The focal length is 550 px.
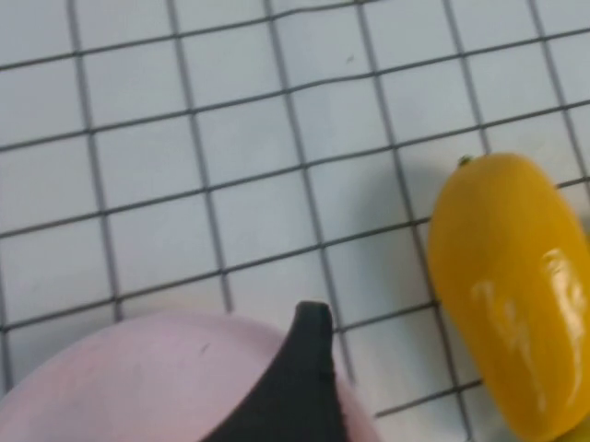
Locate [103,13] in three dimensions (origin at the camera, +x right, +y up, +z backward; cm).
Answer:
(-9.3, 10.7, -27.9)

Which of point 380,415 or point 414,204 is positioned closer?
point 380,415

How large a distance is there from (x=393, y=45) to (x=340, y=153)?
6.5 cm

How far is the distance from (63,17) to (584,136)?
26.9 centimetres

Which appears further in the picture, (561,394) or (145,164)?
(145,164)

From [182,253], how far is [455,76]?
165mm

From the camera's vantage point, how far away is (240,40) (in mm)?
282

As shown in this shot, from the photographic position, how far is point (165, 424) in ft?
0.783

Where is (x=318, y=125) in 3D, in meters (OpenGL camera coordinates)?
(0.013, 0.051, -0.277)

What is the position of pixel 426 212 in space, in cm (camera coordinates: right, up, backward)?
(6.6, 0.8, -27.2)

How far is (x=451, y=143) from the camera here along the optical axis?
28.1 cm

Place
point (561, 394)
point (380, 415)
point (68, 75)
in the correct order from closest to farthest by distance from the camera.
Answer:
point (561, 394) < point (380, 415) < point (68, 75)

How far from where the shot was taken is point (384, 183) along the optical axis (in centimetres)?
27.3

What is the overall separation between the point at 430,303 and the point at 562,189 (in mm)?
91

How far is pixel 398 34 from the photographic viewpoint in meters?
0.290

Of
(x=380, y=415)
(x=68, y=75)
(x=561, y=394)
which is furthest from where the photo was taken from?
(x=68, y=75)

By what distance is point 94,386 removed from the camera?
0.238 m

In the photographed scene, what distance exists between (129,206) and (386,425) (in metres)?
0.154

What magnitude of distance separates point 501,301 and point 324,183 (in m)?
0.097

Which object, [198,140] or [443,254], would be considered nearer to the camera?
[443,254]

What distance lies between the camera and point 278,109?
0.908ft

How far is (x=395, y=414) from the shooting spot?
250mm

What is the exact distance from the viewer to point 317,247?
264mm
